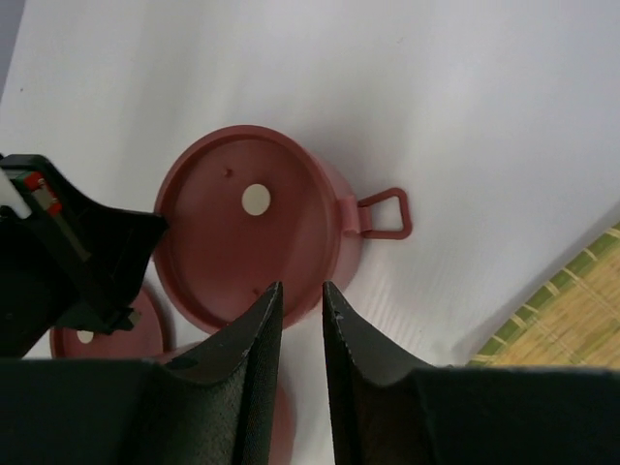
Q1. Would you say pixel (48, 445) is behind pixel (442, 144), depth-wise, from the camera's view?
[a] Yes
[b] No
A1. [b]

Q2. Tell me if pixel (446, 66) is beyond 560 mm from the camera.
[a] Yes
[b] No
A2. [b]

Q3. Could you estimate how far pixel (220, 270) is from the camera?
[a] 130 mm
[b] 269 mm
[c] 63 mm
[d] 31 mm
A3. [b]

